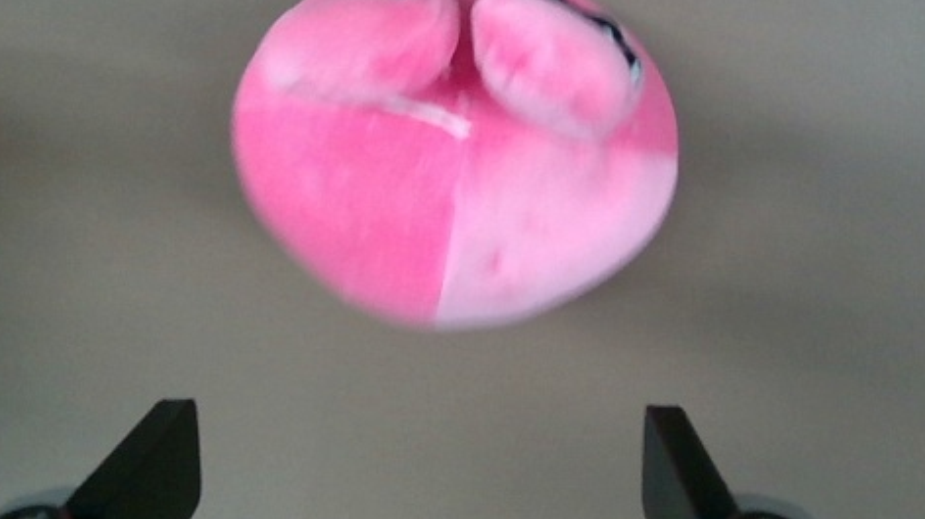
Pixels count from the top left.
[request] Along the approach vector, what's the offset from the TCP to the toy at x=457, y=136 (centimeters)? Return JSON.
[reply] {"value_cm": 8.8}
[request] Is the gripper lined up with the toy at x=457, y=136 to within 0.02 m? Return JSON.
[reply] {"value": false}
